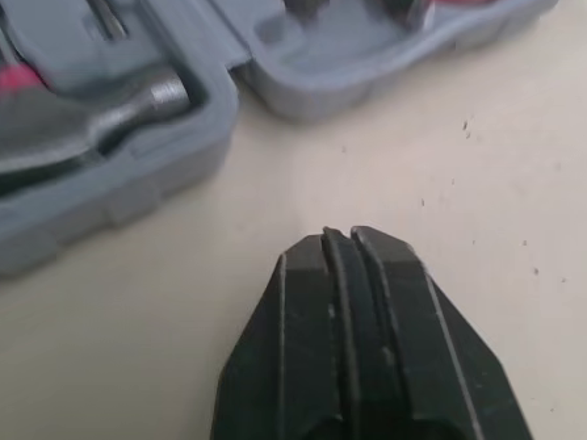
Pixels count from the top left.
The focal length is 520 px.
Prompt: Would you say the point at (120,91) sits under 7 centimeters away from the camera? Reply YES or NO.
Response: NO

